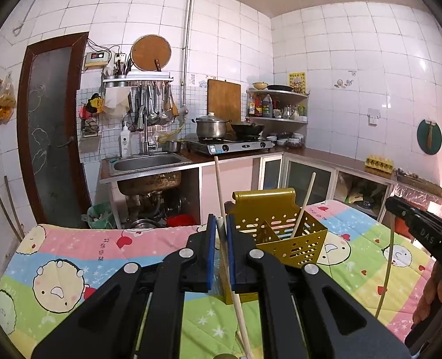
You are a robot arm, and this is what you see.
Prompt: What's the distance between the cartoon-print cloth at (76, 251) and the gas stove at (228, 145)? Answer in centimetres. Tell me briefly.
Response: Straight line: 118.6cm.

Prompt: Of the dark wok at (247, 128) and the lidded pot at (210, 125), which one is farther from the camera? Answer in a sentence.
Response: The farther one is the dark wok.

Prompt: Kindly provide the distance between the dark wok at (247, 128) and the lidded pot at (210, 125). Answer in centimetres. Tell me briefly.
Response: Estimated: 37.9cm.

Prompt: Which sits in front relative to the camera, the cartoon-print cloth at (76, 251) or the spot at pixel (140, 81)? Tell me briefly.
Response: The cartoon-print cloth at (76, 251), it seems.

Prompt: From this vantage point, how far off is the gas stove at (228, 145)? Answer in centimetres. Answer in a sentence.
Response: It's roughly 131.7cm from the lens.

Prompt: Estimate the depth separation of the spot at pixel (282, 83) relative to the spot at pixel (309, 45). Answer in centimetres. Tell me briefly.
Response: About 49.7cm further away.

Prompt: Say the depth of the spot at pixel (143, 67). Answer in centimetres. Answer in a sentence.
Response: It's roughly 116.4cm from the lens.

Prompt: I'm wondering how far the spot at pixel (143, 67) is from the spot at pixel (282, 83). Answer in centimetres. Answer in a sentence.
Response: I'd say 173.8cm.

